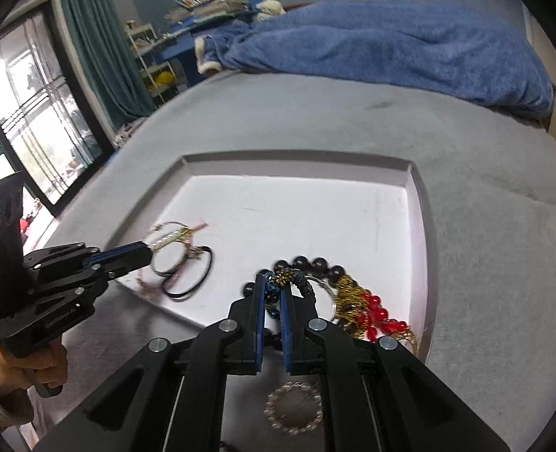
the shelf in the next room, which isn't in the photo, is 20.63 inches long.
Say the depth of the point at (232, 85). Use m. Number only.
0.666
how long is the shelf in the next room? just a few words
20.63 inches long
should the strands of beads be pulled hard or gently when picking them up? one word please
gently
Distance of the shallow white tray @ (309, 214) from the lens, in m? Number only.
0.215
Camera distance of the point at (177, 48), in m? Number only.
1.024
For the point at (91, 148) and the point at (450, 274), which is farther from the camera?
point at (91, 148)
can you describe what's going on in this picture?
a gripper is reaching over an open container with beaded jewellery in it, set on a grey padded surface. another dark gripper comes in from the left with a hand on it. there's a window and some furniture in the background.
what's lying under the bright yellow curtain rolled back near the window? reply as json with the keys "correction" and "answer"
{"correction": "the curtain is teal, not bright yellow", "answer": "a grey padded surface is in front of it, but what's right under it isn't clear"}
